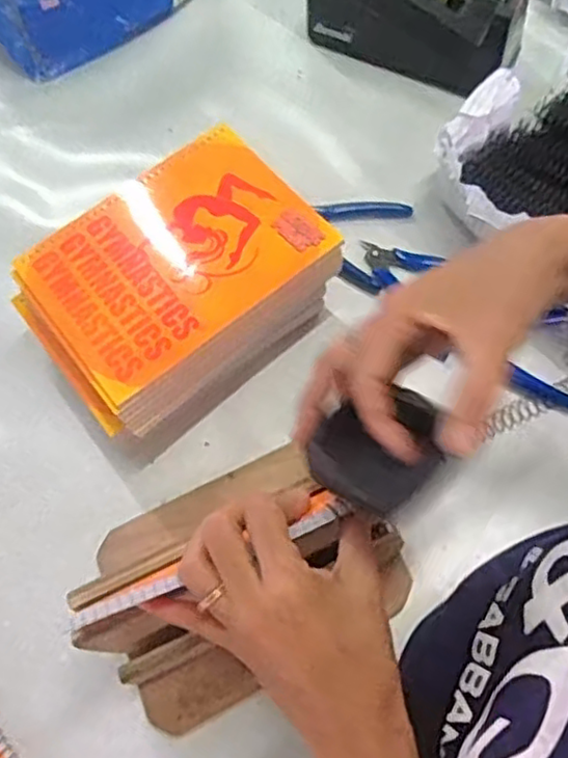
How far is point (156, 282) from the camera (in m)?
0.506
